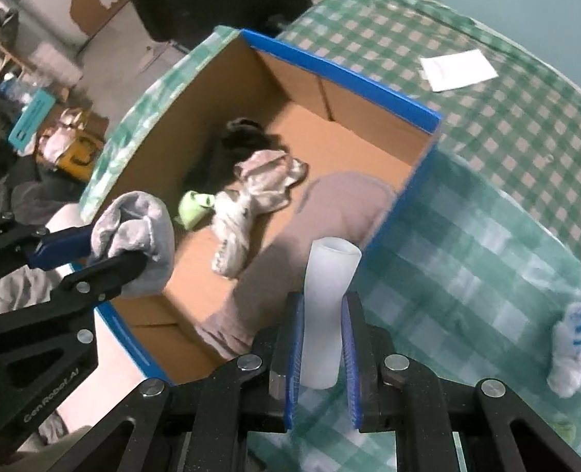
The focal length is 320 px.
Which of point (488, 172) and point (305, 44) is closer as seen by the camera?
point (488, 172)

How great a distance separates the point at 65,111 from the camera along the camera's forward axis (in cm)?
136.2

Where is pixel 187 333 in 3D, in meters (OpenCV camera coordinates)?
(-0.119, 0.112, 0.338)

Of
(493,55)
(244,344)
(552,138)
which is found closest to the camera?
(244,344)

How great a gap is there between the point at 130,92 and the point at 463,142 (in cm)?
169.6

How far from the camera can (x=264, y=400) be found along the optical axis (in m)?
0.070

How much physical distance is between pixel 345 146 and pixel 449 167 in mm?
115

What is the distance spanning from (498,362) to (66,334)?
0.337 meters

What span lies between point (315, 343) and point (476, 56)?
860 millimetres

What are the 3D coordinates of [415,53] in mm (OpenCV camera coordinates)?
(325, -492, 703)

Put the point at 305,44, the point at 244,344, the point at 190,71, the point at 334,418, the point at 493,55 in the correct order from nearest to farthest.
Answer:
the point at 244,344
the point at 334,418
the point at 190,71
the point at 493,55
the point at 305,44

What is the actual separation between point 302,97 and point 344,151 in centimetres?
8.0

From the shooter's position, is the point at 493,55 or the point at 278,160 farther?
the point at 493,55

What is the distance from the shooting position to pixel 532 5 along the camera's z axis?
1.373 ft

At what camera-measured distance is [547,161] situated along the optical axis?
54.9 centimetres

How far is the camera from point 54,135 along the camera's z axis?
1195mm

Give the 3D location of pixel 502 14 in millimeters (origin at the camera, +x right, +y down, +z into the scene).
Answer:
(520, -562, 519)

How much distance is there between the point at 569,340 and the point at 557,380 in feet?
0.144

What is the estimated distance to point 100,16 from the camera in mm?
1859

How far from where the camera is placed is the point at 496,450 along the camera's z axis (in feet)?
0.134

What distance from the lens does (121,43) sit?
67.29 inches

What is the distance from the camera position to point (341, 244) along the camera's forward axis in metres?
0.128

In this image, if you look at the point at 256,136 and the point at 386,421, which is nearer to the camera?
the point at 386,421
